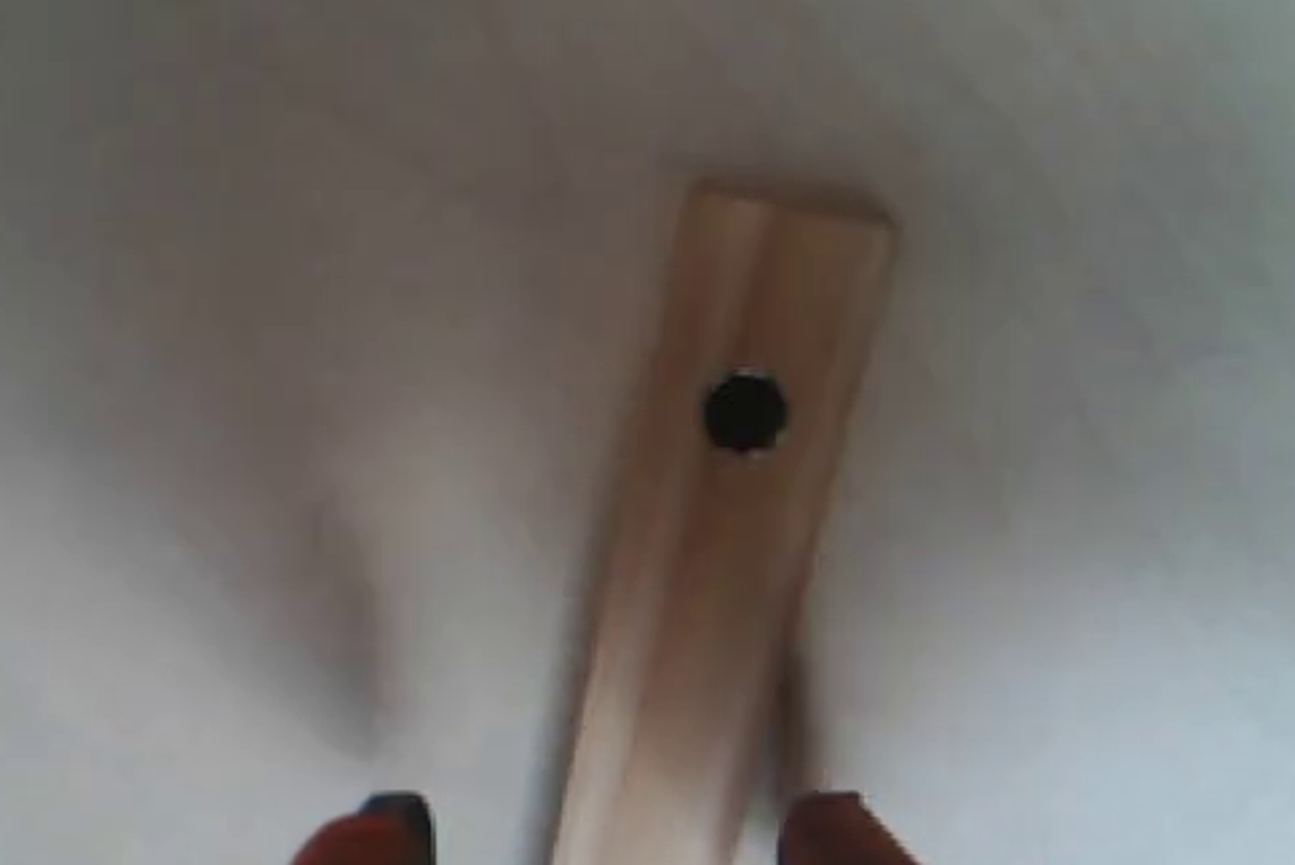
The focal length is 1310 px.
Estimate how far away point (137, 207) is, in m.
0.12
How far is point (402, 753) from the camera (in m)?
0.14
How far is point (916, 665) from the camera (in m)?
0.13
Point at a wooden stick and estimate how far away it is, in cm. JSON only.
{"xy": [774, 301], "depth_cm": 11.6}
